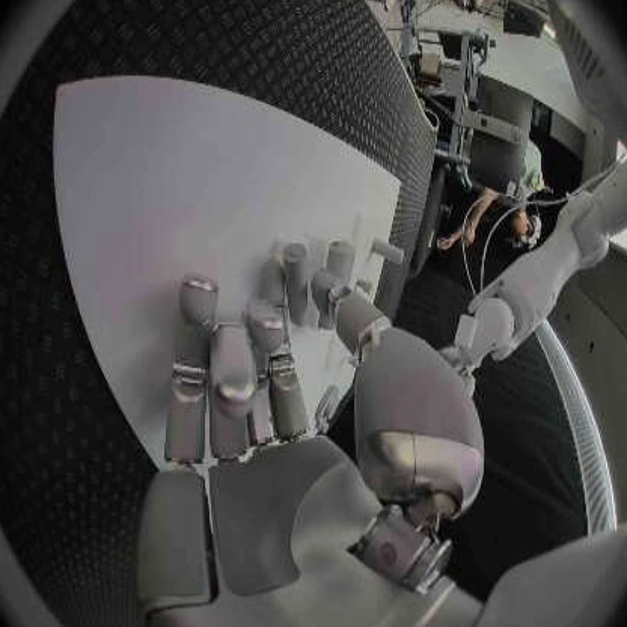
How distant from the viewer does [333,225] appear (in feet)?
0.591

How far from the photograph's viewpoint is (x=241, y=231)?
107 mm

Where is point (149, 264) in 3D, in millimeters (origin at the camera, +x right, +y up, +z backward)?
(-73, 18, -72)

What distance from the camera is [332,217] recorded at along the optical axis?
17.4 cm

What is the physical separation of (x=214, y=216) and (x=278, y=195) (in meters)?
0.044

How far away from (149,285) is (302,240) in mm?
107

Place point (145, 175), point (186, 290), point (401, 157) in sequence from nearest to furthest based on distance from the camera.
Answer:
point (145, 175)
point (186, 290)
point (401, 157)

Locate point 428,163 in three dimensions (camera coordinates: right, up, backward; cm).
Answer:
(32.2, 33.8, -45.5)

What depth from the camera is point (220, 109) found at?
2.79 inches

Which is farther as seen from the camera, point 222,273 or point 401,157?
point 401,157

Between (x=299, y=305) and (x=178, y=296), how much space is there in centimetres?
8.6

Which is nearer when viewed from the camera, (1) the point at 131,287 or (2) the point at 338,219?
(1) the point at 131,287

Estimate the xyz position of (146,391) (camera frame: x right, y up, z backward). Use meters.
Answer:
(-0.092, -0.034, -0.085)

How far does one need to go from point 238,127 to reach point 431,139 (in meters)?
0.567

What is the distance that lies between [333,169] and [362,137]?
0.200 ft

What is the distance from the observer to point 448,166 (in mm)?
1027

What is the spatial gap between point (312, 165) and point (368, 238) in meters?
0.142

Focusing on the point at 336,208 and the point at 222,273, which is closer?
the point at 222,273

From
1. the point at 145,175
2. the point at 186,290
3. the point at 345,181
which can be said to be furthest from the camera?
the point at 345,181

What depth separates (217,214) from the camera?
0.300 ft

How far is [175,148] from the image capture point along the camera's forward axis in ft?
0.207

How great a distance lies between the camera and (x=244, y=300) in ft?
0.415

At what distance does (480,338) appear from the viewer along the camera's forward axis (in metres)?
0.291
